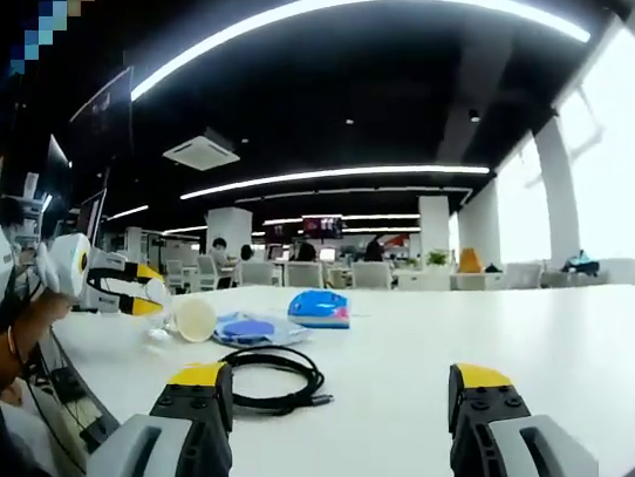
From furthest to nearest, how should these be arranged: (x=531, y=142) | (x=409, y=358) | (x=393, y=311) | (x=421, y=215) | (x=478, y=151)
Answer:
(x=421, y=215)
(x=478, y=151)
(x=531, y=142)
(x=393, y=311)
(x=409, y=358)

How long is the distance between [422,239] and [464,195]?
1.438 m

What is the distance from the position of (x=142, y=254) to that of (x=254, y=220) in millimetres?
2843

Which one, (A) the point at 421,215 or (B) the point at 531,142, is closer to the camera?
(B) the point at 531,142

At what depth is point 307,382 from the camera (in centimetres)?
24.3

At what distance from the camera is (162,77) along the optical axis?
1836 mm

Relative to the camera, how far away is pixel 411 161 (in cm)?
397.4

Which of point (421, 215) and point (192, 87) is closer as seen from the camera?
point (192, 87)

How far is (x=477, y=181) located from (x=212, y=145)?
4.764 m

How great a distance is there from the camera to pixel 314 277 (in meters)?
2.810

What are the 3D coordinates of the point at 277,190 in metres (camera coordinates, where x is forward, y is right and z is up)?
(5.082, -0.845, 1.006)

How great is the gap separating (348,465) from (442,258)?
141.15 inches

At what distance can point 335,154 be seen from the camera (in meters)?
3.962

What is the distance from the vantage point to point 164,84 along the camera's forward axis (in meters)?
2.084

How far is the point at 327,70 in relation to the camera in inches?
87.49

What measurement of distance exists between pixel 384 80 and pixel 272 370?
290.6 centimetres

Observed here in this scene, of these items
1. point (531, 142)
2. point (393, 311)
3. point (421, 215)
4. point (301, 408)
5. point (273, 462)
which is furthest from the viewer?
point (421, 215)

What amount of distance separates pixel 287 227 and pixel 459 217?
3.796 metres

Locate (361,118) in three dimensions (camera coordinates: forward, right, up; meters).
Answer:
(3.046, 0.565, 1.625)

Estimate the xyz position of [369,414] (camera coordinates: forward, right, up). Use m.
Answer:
(0.176, 0.044, -0.155)

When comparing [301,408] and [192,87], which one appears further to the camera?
[192,87]

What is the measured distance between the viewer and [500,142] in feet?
9.476

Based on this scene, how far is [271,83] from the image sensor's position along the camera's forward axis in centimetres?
240.6
